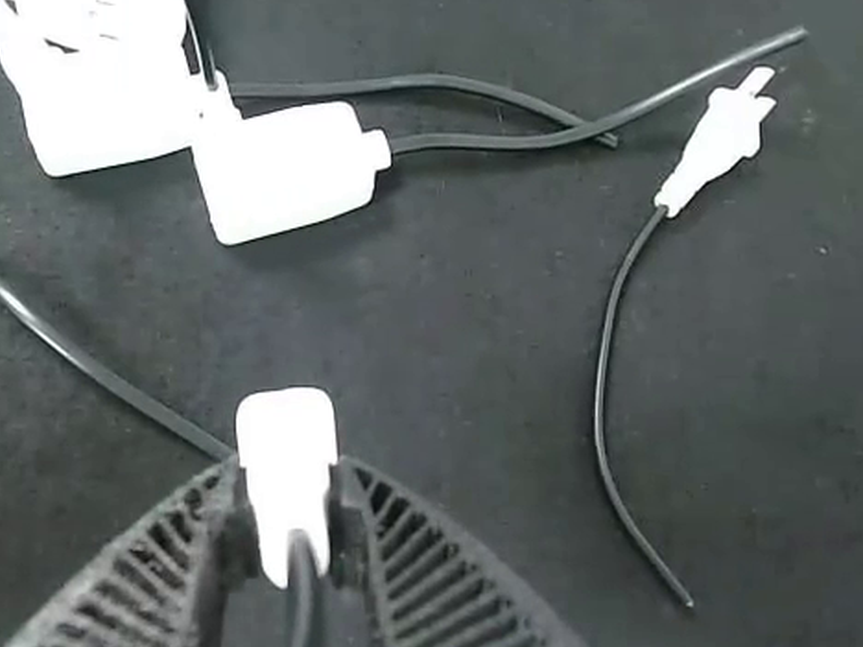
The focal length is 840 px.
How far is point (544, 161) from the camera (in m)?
0.264
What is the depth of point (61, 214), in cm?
25.2
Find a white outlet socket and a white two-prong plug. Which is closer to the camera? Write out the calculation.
White outlet socket: at (292, 170), depth ≈ 24.0 cm
White two-prong plug: at (284, 448), depth ≈ 13.1 cm
Comparison: 13.1 < 24.0
Closer to the camera: white two-prong plug
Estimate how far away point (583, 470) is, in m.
0.233
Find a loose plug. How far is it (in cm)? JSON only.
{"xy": [716, 139], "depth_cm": 25.2}
